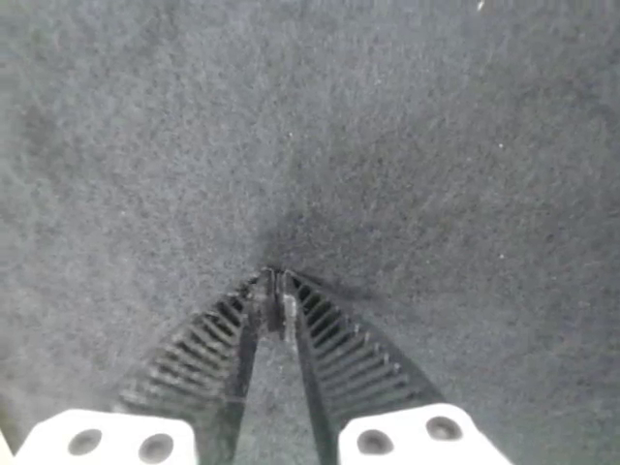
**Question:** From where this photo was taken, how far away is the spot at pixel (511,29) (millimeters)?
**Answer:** Roughly 97 millimeters.

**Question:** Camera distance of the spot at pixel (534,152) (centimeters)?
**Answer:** Roughly 10.4 centimeters.

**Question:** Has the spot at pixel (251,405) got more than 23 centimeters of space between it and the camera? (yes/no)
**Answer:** No.

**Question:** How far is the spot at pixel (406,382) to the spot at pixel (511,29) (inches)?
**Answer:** Roughly 3.1 inches.

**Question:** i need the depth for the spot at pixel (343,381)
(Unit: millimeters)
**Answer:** Roughly 86 millimeters.

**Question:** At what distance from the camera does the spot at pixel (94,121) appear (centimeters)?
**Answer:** Roughly 10.8 centimeters.

